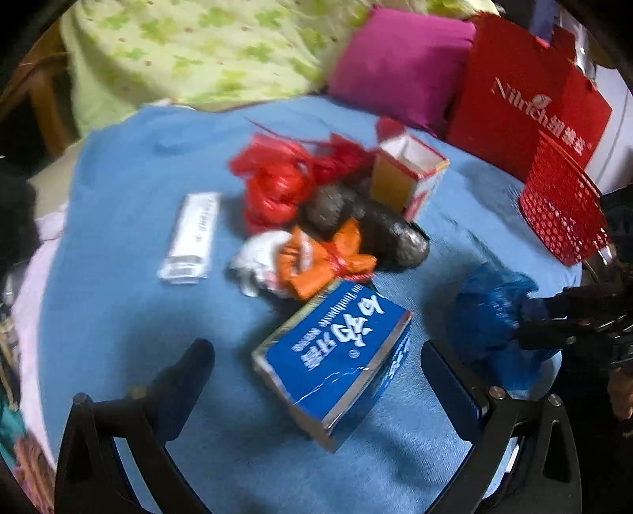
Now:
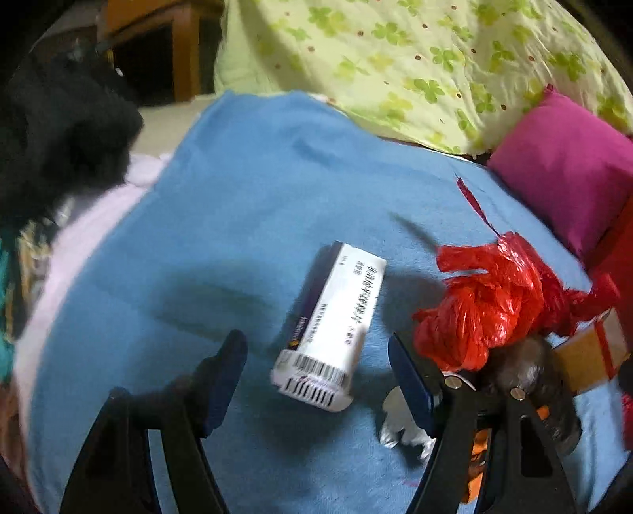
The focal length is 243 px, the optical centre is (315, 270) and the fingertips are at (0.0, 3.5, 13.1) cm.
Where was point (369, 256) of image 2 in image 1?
[208, 194]
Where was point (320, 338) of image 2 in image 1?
[181, 246]
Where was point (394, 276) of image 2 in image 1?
[232, 199]
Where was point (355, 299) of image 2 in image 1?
[199, 219]
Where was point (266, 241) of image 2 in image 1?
[147, 220]
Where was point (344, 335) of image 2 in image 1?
[195, 239]
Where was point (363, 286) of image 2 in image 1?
[204, 211]
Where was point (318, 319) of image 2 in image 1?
[178, 238]
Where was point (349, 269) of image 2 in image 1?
[194, 206]
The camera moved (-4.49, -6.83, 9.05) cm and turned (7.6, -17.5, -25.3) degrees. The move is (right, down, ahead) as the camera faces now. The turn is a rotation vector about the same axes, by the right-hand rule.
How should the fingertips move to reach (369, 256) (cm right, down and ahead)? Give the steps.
Same point in image 1: (208, 194)
Lens distortion: too large to triangulate
Depth ≈ 18.6 cm
Right of the camera = (x − centre x) × depth / focal length = (369 − 315) × 18.6 / 243 = 4.1 cm
Down from the camera = (y − centre y) × depth / focal length = (256 − 270) × 18.6 / 243 = -1.1 cm
From the fingertips = (right, down, depth) − fingertips = (4.1, -1.1, 18.6) − (0.0, 3.5, 13.1) = (4.1, -4.6, 5.5) cm
Would the fingertips close on that exact spot? no
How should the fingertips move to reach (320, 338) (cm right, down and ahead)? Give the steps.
Same point in image 1: (181, 246)
Lens distortion: too large to triangulate
Depth ≈ 13.3 cm
Right of the camera = (x − centre x) × depth / focal length = (320 − 315) × 13.3 / 243 = 0.3 cm
Down from the camera = (y − centre y) × depth / focal length = (338 − 270) × 13.3 / 243 = 3.7 cm
From the fingertips = (right, down, depth) − fingertips = (0.3, 3.7, 13.3) − (0.0, 3.5, 13.1) = (0.3, 0.2, 0.2) cm
Would the fingertips close on that exact spot? yes
